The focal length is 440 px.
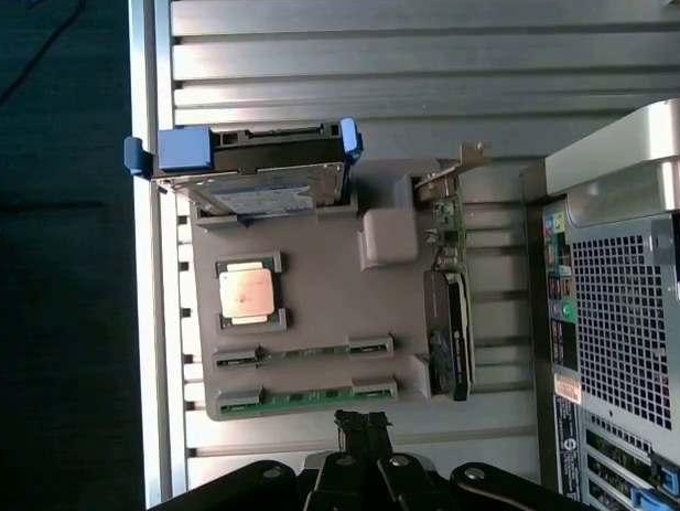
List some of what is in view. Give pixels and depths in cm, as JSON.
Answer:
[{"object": "grey holder", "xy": [322, 289], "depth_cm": 36.9}]

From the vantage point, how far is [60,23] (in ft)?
4.239

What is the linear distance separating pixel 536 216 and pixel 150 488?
1.322 ft

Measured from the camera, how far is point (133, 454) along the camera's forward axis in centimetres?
119.1

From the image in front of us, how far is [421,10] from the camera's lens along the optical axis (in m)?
0.395

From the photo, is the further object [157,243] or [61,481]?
[61,481]

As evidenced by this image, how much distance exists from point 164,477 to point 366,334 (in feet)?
0.695

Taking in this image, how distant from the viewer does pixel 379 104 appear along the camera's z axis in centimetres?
39.0

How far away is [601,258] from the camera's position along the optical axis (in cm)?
29.1

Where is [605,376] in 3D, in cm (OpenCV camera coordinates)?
(18.4, 8.4, 29.6)

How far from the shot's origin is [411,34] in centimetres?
39.4

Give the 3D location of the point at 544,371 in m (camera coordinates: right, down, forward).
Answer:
(0.173, 0.097, 0.361)

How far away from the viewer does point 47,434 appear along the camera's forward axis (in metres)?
1.199

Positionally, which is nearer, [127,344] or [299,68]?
[299,68]

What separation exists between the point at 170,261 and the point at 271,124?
15.0 cm

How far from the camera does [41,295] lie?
48.15 inches

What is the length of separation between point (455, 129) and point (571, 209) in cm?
12.4

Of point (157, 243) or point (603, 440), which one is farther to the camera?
point (157, 243)
